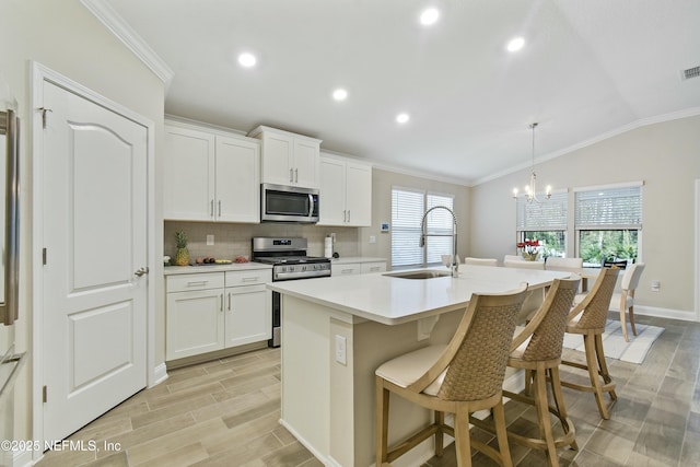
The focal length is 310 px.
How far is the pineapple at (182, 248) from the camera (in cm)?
319.1
